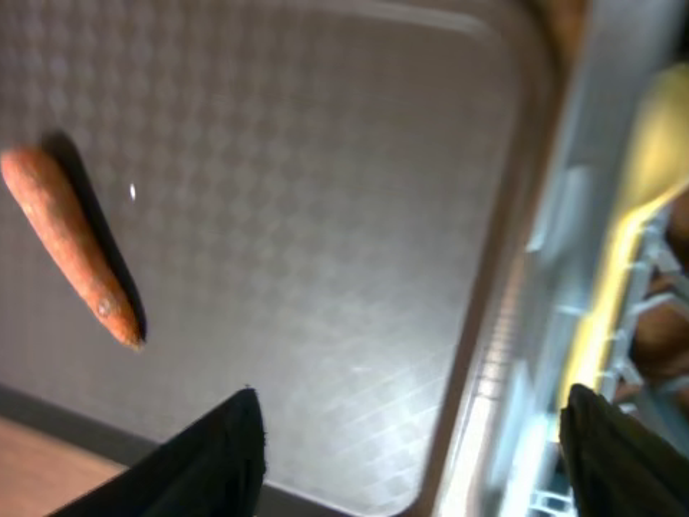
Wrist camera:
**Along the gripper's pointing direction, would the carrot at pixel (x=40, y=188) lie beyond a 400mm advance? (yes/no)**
no

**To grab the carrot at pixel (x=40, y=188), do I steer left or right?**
left

